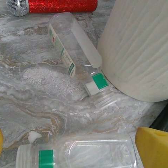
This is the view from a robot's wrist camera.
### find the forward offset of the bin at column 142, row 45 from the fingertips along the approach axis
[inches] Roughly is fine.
5 in

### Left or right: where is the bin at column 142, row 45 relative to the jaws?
right

